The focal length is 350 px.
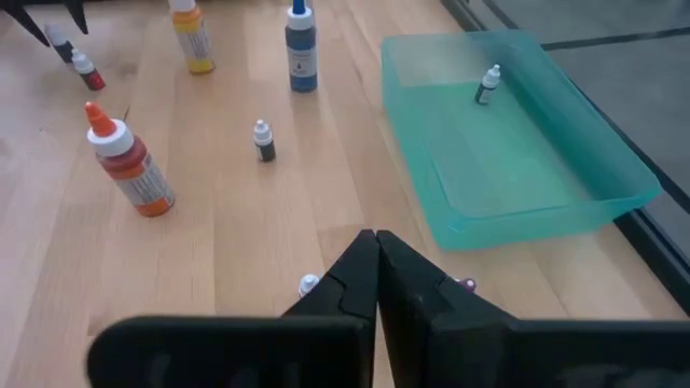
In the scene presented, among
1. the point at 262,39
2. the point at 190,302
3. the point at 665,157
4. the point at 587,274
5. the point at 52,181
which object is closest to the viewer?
the point at 190,302

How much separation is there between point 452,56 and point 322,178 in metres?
0.24

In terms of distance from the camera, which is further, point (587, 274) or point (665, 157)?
point (665, 157)

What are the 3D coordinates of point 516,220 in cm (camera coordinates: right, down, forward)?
(14.0, 2.2, 28.0)

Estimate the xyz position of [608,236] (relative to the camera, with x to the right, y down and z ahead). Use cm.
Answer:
(25.4, 4.2, 33.1)

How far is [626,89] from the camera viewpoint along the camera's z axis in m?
1.93

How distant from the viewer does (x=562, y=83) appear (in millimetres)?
379

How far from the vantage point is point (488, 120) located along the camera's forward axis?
423mm

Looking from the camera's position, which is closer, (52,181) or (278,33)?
(52,181)

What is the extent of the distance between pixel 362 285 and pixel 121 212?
334 millimetres

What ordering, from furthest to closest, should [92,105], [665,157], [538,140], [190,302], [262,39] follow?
[665,157], [262,39], [538,140], [190,302], [92,105]

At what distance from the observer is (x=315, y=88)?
44.6 centimetres

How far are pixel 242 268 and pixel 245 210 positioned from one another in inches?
2.35

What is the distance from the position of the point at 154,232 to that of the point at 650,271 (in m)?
0.45

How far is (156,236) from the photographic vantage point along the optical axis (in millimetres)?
314

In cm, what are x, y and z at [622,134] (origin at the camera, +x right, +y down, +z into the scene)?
(138.5, -28.9, 171.3)

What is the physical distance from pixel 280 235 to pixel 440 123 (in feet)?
0.77

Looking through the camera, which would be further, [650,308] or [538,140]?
[538,140]

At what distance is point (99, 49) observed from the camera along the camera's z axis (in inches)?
19.02

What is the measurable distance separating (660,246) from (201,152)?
450mm

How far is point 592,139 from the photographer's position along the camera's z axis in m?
0.35

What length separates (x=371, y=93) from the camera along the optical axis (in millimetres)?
445

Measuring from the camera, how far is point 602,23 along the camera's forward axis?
2.38m
